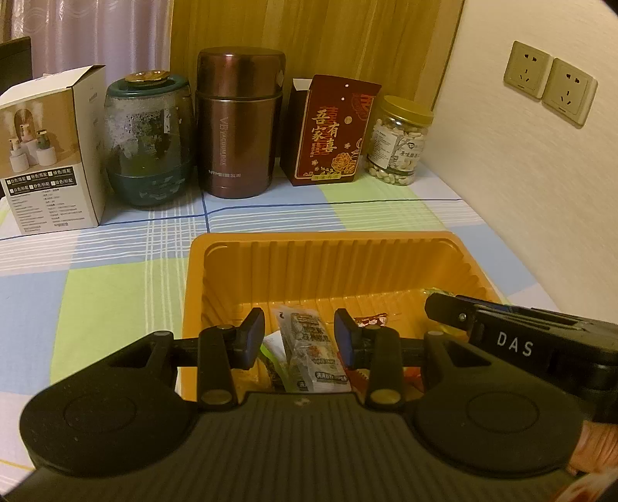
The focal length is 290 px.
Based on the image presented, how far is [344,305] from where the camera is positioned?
10.94 inches

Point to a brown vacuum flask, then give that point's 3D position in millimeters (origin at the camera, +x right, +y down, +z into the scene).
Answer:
[240, 124], at (-74, -143, 317)

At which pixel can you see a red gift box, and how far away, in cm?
[332, 131], 37.4 cm

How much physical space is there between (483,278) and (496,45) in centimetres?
43.0

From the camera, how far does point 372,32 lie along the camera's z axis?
14.39 inches

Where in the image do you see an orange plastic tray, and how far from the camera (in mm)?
(321, 251), 252 mm

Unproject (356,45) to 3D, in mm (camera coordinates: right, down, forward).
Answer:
(87, -319, 377)

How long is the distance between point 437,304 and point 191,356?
15.8 centimetres

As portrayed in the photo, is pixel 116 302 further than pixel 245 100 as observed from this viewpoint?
No

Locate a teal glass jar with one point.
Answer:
[149, 141]

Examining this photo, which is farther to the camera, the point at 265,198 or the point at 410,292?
the point at 265,198

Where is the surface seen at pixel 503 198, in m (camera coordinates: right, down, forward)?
(0.351, -0.081, 0.412)

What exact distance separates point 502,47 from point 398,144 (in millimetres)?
289

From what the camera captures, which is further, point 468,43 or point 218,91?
point 468,43

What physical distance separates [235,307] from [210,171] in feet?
0.63

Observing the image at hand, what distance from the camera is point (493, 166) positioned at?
419 millimetres

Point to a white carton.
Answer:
[50,155]

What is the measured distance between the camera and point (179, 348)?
91mm

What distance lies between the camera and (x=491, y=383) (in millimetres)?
56

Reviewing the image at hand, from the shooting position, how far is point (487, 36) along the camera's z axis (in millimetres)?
339

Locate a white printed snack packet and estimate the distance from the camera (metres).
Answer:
(313, 353), 0.196 metres

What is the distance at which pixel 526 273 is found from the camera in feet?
1.19

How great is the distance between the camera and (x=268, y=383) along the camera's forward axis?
8.11 inches
